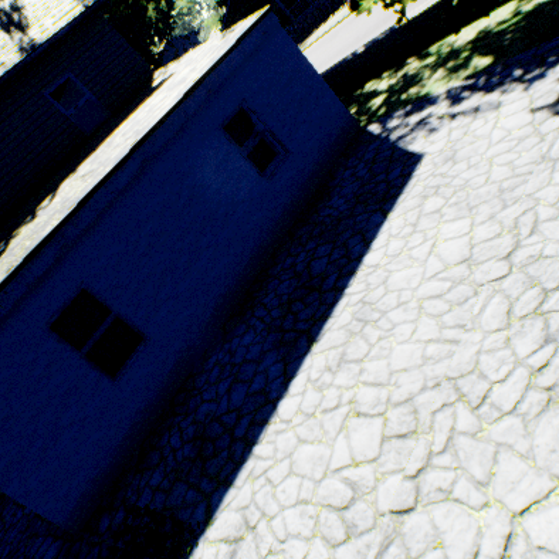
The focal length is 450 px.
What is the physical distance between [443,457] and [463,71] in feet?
26.1

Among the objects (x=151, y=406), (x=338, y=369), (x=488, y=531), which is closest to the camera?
(x=488, y=531)

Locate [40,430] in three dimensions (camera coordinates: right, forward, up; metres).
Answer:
(-3.71, 6.78, -2.32)

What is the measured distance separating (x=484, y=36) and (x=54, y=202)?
371 inches

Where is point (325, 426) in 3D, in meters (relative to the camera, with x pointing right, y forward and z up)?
(0.47, 5.16, -1.59)

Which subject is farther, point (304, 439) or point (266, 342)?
point (266, 342)

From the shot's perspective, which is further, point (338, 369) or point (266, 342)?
point (266, 342)

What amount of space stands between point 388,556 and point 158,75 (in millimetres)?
12503

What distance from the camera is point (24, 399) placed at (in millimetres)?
6668

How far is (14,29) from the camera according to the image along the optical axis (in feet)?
39.4

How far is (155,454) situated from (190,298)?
271cm

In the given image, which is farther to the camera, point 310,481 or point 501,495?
point 310,481

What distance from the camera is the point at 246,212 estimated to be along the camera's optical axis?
916cm

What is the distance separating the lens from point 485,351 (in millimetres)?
4485

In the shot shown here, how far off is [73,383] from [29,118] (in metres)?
7.99

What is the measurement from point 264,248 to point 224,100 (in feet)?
10.3

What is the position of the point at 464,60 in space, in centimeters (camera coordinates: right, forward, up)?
(376, 957, 454)

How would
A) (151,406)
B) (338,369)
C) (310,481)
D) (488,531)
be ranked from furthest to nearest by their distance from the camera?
(151,406) > (338,369) > (310,481) > (488,531)

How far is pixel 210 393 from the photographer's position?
728cm

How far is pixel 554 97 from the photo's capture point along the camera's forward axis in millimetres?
6532

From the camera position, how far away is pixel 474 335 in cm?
469

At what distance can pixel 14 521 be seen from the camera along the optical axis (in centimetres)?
905

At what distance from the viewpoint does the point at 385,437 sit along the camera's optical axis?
4.55m
